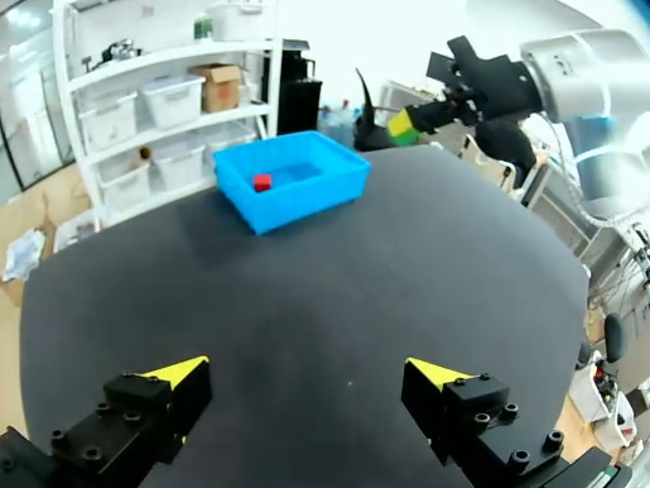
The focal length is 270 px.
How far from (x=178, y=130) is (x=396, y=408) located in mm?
1435

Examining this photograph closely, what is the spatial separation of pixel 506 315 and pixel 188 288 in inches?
18.63

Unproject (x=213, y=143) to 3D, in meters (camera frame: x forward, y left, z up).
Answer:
(1.395, 0.641, 0.603)

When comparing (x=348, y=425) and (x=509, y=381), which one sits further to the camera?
(x=509, y=381)

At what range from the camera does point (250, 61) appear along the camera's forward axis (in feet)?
4.88

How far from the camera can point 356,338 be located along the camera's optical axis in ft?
0.95

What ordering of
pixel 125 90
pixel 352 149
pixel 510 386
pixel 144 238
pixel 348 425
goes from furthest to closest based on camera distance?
pixel 352 149 > pixel 125 90 > pixel 144 238 > pixel 510 386 > pixel 348 425

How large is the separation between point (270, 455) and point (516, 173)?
6.817 ft

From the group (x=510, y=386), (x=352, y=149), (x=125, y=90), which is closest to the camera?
(x=510, y=386)

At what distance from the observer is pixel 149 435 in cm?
5.3

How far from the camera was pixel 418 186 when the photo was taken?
1.929ft

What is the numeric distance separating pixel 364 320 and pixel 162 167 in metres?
1.41

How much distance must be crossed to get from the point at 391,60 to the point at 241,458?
3031 millimetres

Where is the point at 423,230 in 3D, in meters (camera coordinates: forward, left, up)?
(0.462, -0.179, 0.026)

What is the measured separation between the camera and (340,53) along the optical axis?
189.4cm

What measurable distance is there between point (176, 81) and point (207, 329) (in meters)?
1.36

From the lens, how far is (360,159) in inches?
18.03

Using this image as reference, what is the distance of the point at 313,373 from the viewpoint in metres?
0.25

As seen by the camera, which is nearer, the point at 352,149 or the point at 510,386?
the point at 510,386

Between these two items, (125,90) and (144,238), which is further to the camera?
(125,90)

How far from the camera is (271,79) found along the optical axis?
1285mm

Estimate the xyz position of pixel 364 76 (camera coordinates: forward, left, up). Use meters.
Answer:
(2.177, -0.397, 1.608)

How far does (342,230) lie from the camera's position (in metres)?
0.42
